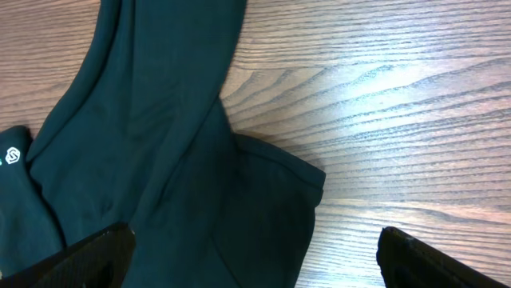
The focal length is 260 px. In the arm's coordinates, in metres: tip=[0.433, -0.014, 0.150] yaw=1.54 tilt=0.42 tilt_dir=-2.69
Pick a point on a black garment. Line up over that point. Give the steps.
Black garment: at (137, 159)
Going straight down, the gripper lands at: (287, 168)
Error right in the image ≈ -0.143 m
Error up in the image ≈ 0.005 m
Image right, in the arm's axes = (cos(yaw), sin(yaw)) = (cos(1.54), sin(1.54)) = (0.031, 1.000)
Image up, in the arm's axes = (-sin(yaw), cos(yaw)) = (-1.000, 0.031)
Move = error right * image right + error up * image up = -0.143 * (0.031, 1.000) + 0.005 * (-1.000, 0.031) = (-0.009, -0.143) m
New position = tip + move = (0.433, -0.014) + (-0.009, -0.143) = (0.424, -0.157) m
Distance to move = sqrt((-0.009)^2 + (-0.143)^2) = 0.143 m
Already lined up (within 0.02 m)? 0.143 >= 0.02, so no
